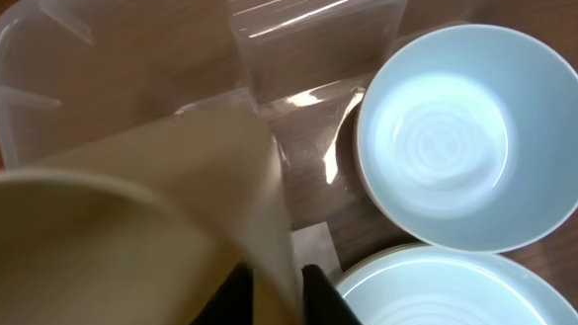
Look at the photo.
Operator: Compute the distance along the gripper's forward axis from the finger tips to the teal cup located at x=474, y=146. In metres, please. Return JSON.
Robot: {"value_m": 0.119}
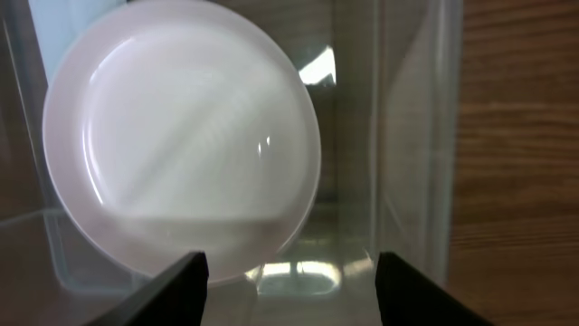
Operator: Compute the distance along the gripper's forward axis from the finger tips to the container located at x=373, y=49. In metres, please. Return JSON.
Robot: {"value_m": 0.145}
